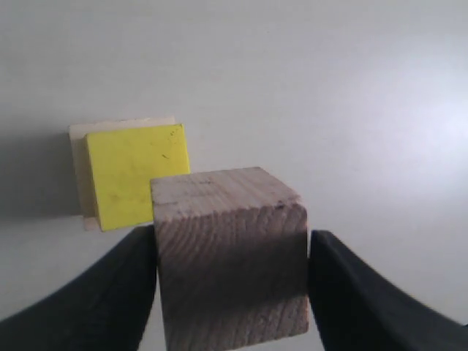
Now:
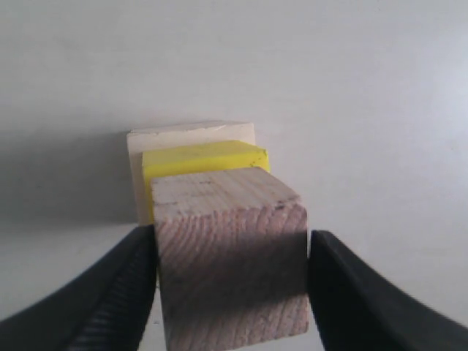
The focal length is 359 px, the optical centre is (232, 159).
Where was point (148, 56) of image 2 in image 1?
[82, 69]
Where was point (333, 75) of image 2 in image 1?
[239, 87]
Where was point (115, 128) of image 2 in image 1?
[53, 130]
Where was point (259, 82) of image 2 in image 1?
[180, 92]
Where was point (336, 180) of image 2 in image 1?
hidden
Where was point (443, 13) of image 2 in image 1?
[317, 42]
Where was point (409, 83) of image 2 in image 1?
[298, 94]
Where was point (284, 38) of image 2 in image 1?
[198, 57]
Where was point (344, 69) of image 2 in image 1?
[247, 82]
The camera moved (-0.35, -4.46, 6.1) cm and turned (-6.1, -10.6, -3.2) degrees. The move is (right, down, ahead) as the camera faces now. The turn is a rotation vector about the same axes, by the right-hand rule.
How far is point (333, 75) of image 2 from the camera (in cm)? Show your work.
In image 1: (239, 87)
Lens distortion: small
With the camera's turn undone = (239, 87) rotated by (6.1, 10.6, 3.2) degrees = (313, 46)
Disparity in y = 46 - 75 = -29 px
Pixels from centre = 46 - 159 = -113 px
Depth = (focal length * move down - pixels from centre * move ahead) / disparity = (359 * (-4.46) - (-113) * 6.1) / (-29) = (-1601.14 - (-689.3)) / (-29) = -911.84 / (-29) = 31.4 cm
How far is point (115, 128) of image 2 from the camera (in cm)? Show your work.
In image 1: (53, 130)
Lens distortion: small
With the camera's turn undone = (53, 130) rotated by (6.1, 10.6, 3.2) degrees = (131, 87)
Disparity in y = 87 - 128 = -41 px
Pixels from centre = 87 - 159 = -72 px
Depth = (focal length * move down - pixels from centre * move ahead) / disparity = (359 * (-4.46) - (-72) * 6.1) / (-41) = (-1601.14 - (-439.2)) / (-41) = -1161.94 / (-41) = 28.3 cm
